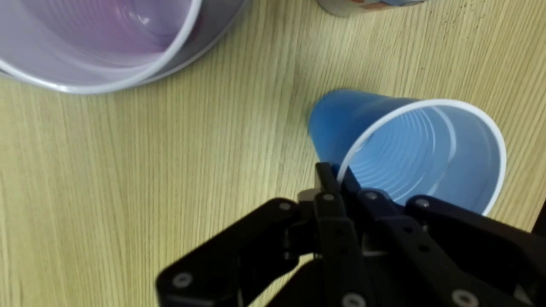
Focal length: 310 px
> Find the depth of the surface at (379, 163). A rough figure will do. Spell it out.
twenty-four centimetres
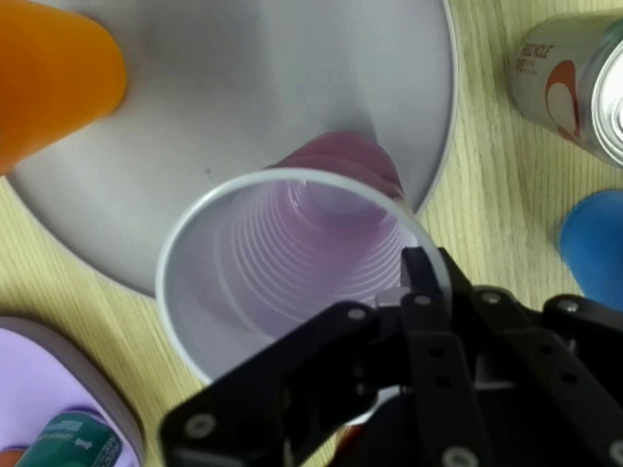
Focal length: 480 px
> Find the depth of the surface at (445, 275). A rough figure will do. Spell it out.
fourteen centimetres
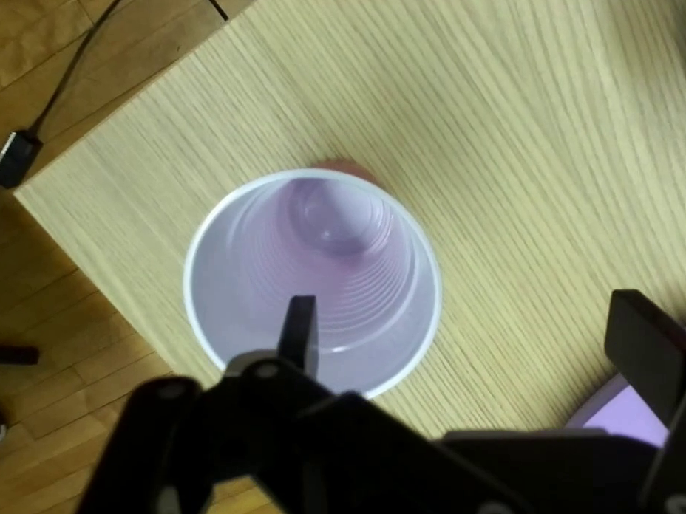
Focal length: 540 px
> Find the depth of the surface at (551, 135). A rough figure will do. Spell it out.
twenty-eight centimetres
